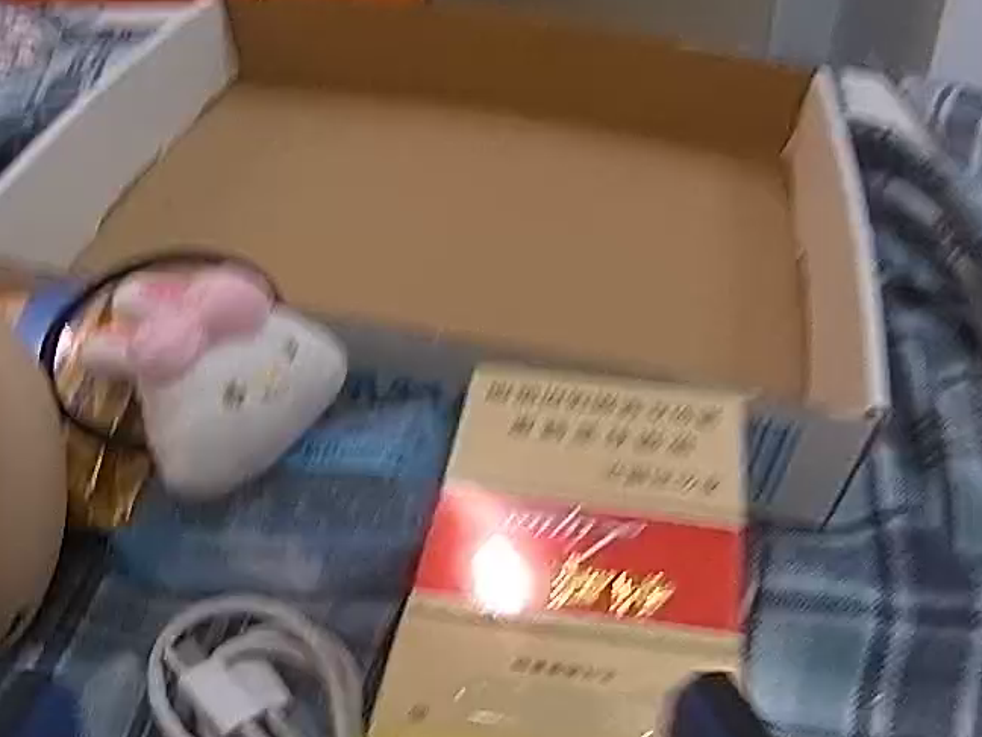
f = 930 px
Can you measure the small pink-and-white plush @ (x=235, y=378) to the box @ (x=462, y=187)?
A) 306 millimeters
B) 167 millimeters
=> B
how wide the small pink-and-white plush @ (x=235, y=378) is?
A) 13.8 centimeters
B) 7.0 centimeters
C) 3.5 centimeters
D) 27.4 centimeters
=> C
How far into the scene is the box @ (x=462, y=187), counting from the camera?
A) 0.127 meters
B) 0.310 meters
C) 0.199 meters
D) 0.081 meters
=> B
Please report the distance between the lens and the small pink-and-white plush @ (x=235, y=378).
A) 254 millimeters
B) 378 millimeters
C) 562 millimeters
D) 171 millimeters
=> D
